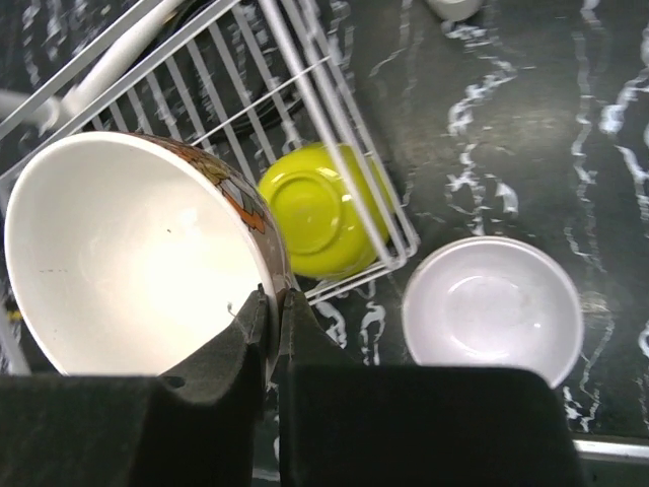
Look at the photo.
| camera-nearest of pixel (386, 81) and pixel (62, 308) | pixel (62, 308) |
| pixel (495, 368) ↔ pixel (539, 167) distance (millimetres) | 360 |
| pixel (386, 81) to pixel (466, 229) dist (millimetres) | 144 |
| point-to-point distance pixel (62, 308)–pixel (67, 236) (millimetres) | 29 |
